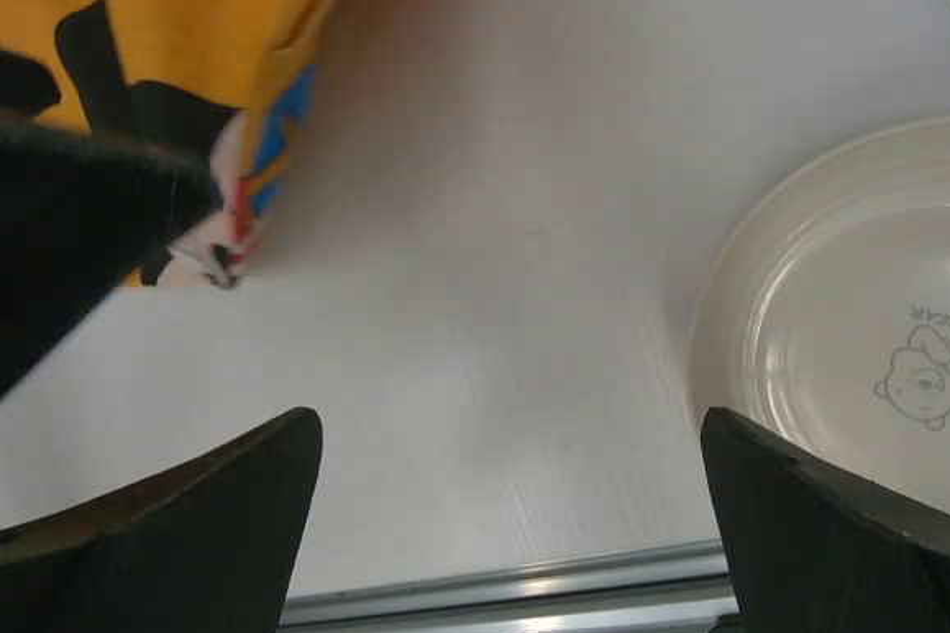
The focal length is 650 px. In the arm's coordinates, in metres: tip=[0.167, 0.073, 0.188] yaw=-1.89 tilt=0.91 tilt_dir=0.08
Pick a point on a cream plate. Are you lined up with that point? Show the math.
Cream plate: at (886, 343)
Going straight down, the gripper lands at: (678, 355)
Error right in the picture ≈ 0.089 m
Error up in the picture ≈ 0.009 m
Picture right, in the arm's axes = (cos(yaw), sin(yaw)) = (cos(-1.89), sin(-1.89)) = (-0.314, -0.949)
Picture up, in the arm's axes = (-sin(yaw), cos(yaw)) = (0.949, -0.314)
Move = error right · picture right + error up · picture up = 0.089 · (-0.314, -0.949) + 0.009 · (0.949, -0.314) = (-0.019, -0.087) m
Goal = tip + move = (0.167, 0.073) + (-0.019, -0.087) = (0.148, -0.014) m
Length of the move = √((-0.019)² + (-0.087)²) = 0.089 m
Lined up (within 0.02 m)? 0.089 ≥ 0.02, so no
